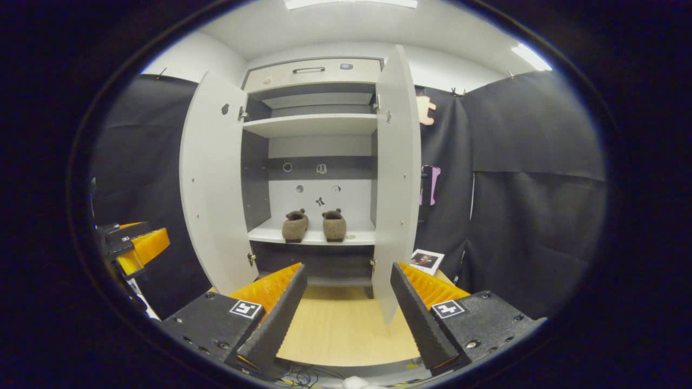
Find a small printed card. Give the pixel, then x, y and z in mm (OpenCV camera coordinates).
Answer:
[426,260], at (412, 353, 761)

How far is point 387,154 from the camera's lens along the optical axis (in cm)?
41.7

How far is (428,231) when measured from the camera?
1140 mm

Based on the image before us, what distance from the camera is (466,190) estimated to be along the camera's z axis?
1.05 m

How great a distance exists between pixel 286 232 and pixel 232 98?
0.53 m

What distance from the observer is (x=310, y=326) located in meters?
0.45

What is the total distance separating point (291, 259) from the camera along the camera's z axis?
747 millimetres

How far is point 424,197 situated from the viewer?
107.9 cm

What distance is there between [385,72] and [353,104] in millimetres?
423

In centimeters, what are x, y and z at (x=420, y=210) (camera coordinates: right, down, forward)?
(51.3, 9.2, 110.8)

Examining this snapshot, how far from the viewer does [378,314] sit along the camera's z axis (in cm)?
51.7

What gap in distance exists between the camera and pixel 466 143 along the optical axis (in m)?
1.00

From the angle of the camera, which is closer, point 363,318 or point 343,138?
point 363,318

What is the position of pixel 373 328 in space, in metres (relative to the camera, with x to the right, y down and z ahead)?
(0.097, 0.515, 0.440)

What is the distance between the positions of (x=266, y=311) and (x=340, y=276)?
62.5cm

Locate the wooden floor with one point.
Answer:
(335,330)

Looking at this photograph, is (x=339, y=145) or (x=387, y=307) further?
(x=339, y=145)

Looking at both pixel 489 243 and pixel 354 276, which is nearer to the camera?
pixel 354 276

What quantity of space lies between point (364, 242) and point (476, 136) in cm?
119.2
